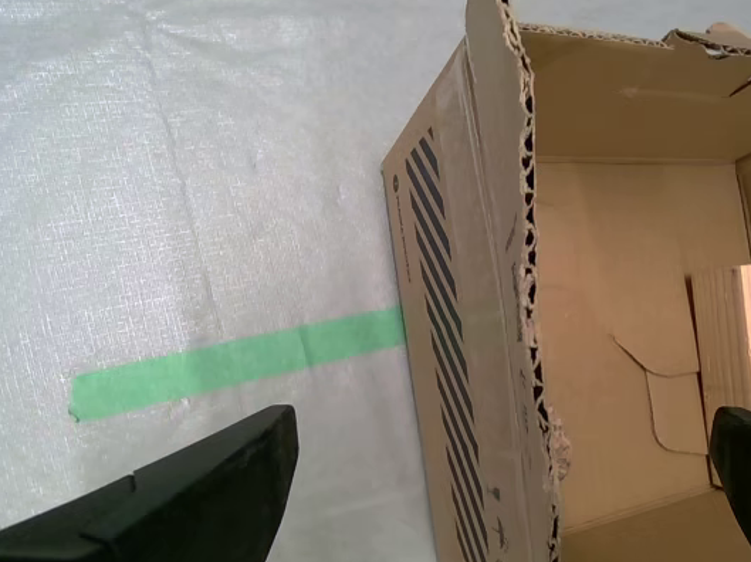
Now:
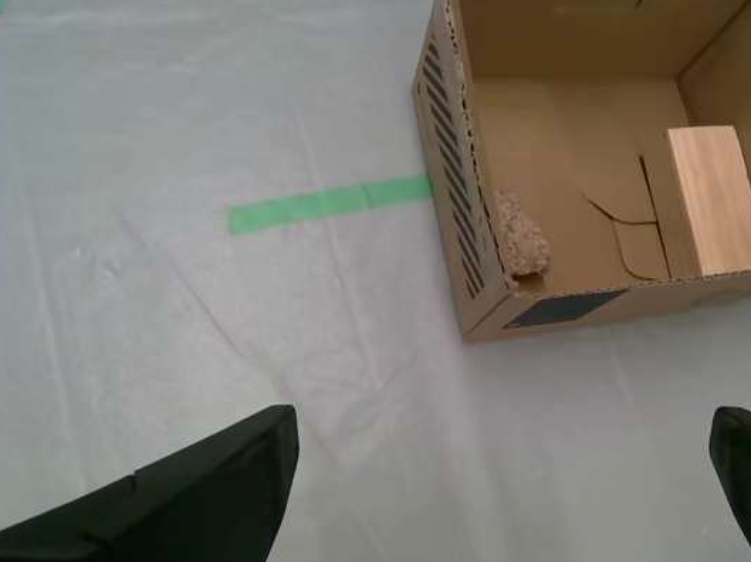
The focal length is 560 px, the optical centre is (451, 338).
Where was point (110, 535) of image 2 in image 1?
on the gripper
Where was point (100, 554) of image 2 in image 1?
on the gripper
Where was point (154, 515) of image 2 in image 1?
on the gripper
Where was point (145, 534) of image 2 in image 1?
on the gripper
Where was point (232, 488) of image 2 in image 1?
on the gripper
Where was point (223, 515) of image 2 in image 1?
on the gripper
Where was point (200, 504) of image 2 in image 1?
on the gripper
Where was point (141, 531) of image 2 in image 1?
on the gripper
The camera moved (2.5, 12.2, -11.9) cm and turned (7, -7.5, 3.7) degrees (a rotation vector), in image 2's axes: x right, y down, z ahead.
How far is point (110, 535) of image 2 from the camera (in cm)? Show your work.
Match in image 1: it moves with the camera, so can't triangulate
Depth by eye ≈ 5.8 cm
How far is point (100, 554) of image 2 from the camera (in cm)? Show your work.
Match in image 1: it moves with the camera, so can't triangulate
Depth by eye ≈ 5.6 cm
